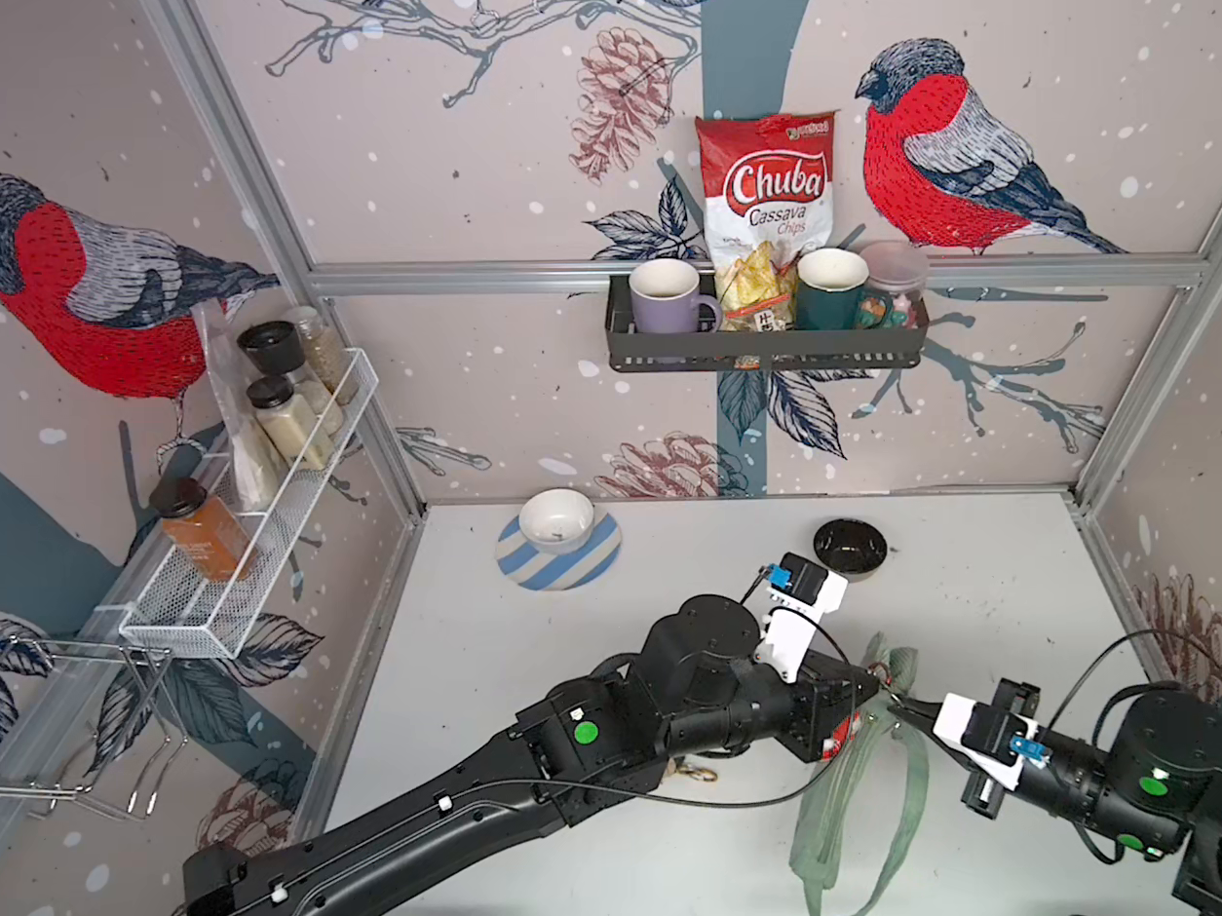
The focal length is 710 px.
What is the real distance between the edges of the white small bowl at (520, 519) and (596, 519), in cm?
12.2
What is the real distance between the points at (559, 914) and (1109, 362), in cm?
111.8
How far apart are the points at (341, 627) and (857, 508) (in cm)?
85.8
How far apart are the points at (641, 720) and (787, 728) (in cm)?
12.1
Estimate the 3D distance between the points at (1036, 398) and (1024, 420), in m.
0.042
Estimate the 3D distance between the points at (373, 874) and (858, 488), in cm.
101.9
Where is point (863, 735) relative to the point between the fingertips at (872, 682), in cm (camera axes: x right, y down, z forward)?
-0.2, 5.2, 2.8
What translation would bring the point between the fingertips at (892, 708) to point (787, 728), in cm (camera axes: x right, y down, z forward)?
-9.0, 0.6, -4.0
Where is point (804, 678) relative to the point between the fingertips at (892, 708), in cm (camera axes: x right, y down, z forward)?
-7.9, -3.5, -5.9
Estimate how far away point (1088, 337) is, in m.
1.073
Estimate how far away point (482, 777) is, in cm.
44.2
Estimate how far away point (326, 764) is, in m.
0.979
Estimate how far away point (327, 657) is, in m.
1.021
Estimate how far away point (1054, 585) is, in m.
1.115
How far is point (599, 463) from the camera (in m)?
1.227
